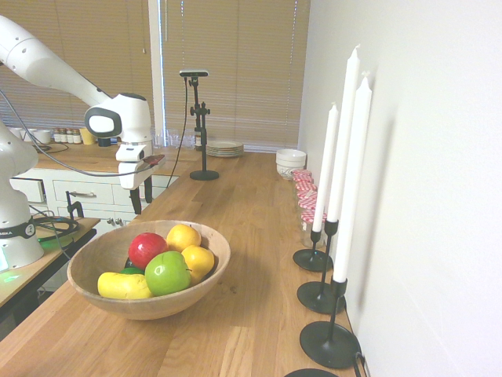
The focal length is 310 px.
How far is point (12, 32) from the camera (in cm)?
78.0
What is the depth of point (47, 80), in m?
0.844
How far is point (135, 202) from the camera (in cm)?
92.2
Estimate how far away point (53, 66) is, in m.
0.832
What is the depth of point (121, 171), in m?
0.846
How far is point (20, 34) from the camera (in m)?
0.789
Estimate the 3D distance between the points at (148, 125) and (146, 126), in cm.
1.0
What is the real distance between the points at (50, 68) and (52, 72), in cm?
1.2
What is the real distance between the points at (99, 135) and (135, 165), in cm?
13.5
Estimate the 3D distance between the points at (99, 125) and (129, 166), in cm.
14.0
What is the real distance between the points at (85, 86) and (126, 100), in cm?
19.2
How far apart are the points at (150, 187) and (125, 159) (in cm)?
18.1
